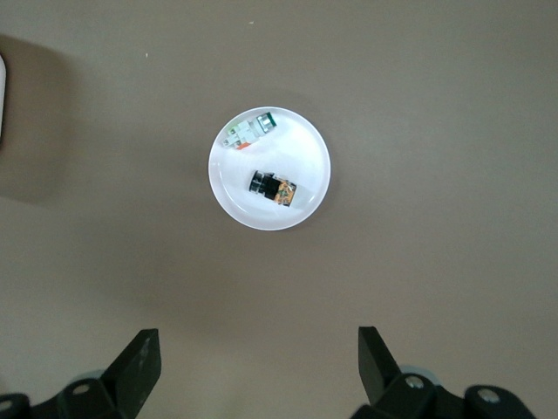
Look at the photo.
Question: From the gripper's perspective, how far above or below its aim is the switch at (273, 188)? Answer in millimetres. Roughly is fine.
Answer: 54 mm up

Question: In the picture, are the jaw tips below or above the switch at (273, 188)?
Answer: below

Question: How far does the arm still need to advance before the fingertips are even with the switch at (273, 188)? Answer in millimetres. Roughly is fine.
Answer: approx. 349 mm

